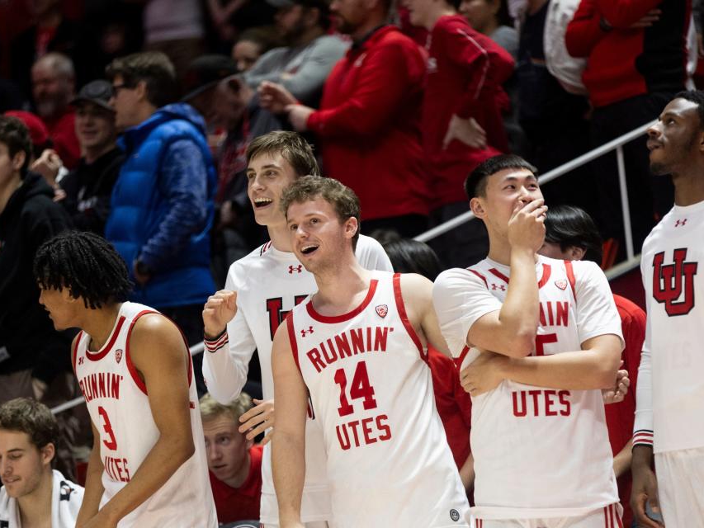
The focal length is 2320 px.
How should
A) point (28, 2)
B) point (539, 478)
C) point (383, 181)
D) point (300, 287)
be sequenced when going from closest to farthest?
point (539, 478) → point (300, 287) → point (383, 181) → point (28, 2)

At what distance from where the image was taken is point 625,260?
1410 cm

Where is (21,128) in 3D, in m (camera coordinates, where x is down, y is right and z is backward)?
(-0.81, -1.98, -13.89)

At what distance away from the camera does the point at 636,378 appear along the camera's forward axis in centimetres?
1015

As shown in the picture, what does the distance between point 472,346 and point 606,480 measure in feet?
2.27

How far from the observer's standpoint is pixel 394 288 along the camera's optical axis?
8688 millimetres

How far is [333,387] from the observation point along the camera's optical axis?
27.8 feet

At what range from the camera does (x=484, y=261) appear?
889 centimetres

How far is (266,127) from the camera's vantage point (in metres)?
15.9

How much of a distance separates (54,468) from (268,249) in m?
2.62

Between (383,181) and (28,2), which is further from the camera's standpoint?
(28,2)

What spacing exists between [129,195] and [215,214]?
2.14 m

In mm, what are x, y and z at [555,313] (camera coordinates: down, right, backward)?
(177, 733, -8368)

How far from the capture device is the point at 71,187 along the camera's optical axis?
1604 centimetres

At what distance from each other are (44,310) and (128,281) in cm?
361

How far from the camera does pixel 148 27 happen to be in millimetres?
21904

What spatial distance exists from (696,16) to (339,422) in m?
7.53

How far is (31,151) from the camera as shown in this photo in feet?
46.7

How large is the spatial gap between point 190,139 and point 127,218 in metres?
0.71

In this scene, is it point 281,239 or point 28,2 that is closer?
point 281,239

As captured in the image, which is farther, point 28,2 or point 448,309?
point 28,2

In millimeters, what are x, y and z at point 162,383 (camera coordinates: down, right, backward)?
(463, -737, -8991)

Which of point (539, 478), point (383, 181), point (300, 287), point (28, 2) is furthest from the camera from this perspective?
point (28, 2)
